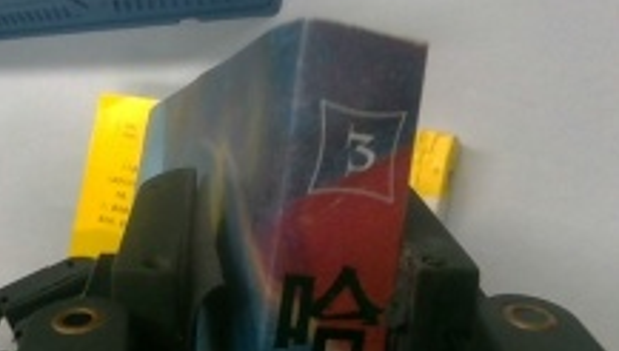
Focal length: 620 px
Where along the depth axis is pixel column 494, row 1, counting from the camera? approx. 0.217m
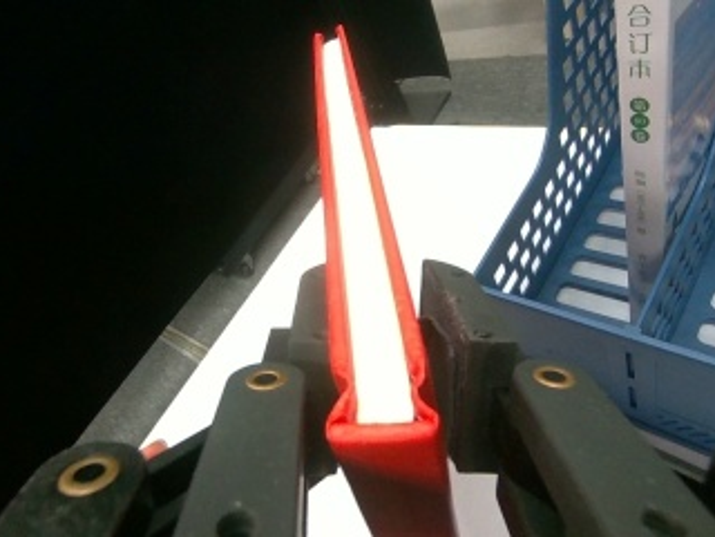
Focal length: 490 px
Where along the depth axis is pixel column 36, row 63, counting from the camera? approx. 0.946m
